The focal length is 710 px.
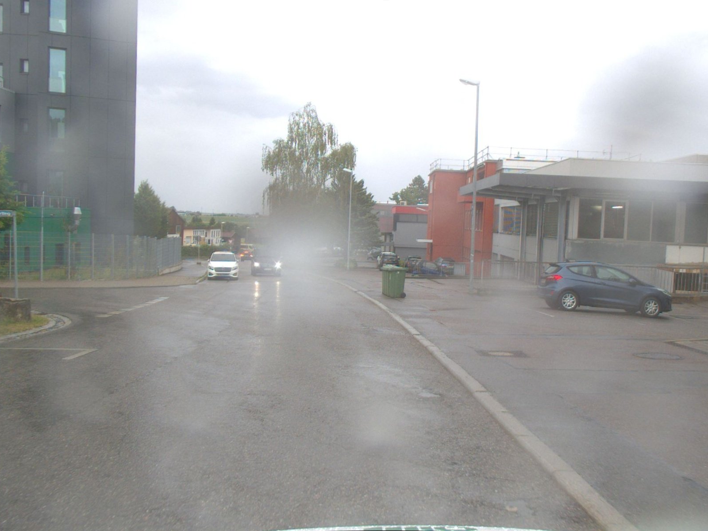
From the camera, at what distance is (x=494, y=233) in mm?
56920

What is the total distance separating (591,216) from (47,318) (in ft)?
86.7

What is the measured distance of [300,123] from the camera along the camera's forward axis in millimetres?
66558

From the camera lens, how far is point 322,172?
69.3m

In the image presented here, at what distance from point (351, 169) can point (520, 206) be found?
20708mm

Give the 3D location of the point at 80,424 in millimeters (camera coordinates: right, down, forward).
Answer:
(-2524, 1400, 6727)

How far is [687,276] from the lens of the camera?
115ft

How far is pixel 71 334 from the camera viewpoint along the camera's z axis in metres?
14.0

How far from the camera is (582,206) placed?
35.3m

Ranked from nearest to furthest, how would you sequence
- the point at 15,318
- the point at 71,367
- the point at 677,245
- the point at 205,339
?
the point at 71,367 → the point at 205,339 → the point at 15,318 → the point at 677,245

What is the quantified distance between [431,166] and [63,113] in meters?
38.6

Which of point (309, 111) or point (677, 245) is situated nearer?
point (677, 245)

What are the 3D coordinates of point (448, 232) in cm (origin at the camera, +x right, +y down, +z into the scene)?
(931, -316, 7025)

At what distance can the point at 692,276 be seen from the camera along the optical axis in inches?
1384

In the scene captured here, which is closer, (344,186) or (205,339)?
(205,339)

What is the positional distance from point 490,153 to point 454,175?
1294 cm

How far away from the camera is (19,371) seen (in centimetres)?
962

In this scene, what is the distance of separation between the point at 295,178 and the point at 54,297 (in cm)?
3967

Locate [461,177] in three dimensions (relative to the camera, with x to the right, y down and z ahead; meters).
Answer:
(10.55, -8.22, 69.86)

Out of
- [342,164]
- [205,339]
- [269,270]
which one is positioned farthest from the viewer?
[342,164]

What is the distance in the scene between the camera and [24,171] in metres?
52.5

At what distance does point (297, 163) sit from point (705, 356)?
181ft

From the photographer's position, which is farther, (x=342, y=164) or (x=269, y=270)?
(x=342, y=164)
